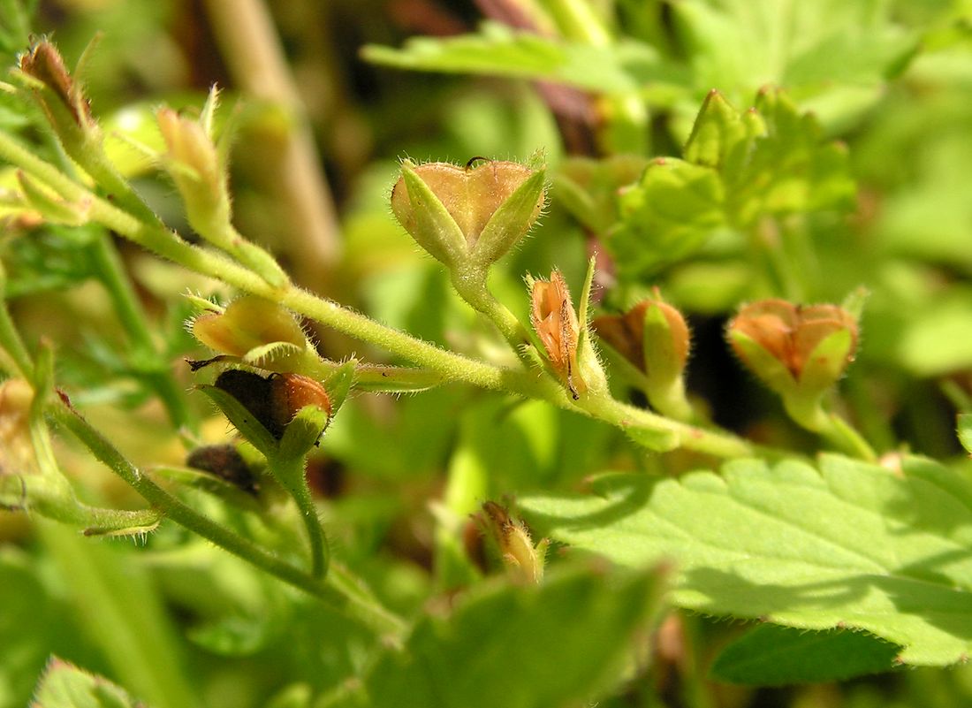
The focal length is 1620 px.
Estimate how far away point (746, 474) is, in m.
0.054
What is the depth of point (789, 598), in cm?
5.1
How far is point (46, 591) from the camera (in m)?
0.079
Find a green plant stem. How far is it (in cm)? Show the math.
Position in the image: (231, 539)
Opposite edges: (49, 414), (399, 635)
Span in the image = sqrt((399 - 49)^2 + (635 - 414)^2) = 414 px
True span ≈ 1.3 cm
Distance = focal length * true span / span in the image = 1620 * 1.3 / 414 = 5.1 cm
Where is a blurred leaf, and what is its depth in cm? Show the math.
Position in the image: (534, 60)
Opposite edges: (365, 49), (686, 75)
Span in the image = sqrt((686 - 365)^2 + (75 - 49)^2) = 322 px
True span ≈ 1.3 cm
Distance = focal length * true span / span in the image = 1620 * 1.3 / 322 = 6.5 cm
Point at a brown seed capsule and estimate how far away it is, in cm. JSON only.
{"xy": [557, 329], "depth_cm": 4.9}
